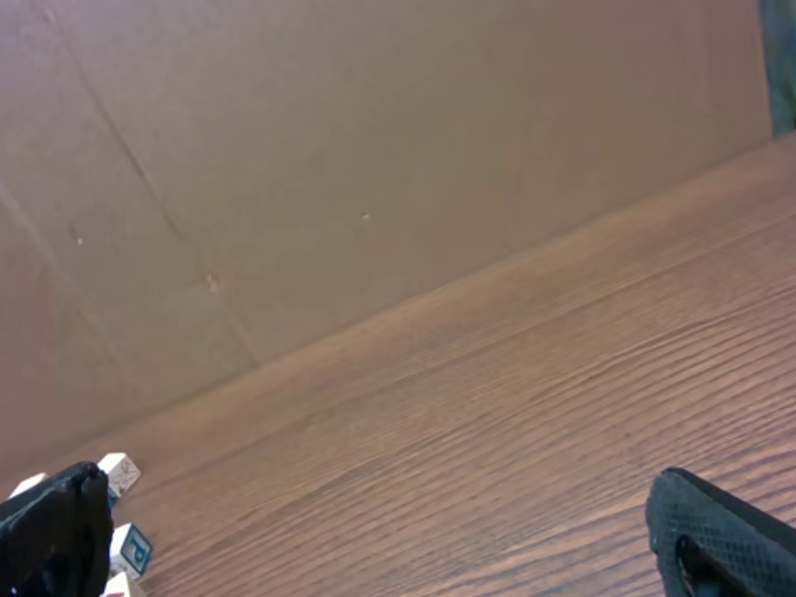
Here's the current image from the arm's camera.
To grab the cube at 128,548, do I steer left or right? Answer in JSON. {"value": "left"}
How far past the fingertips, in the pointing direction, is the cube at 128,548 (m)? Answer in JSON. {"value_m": 0.213}
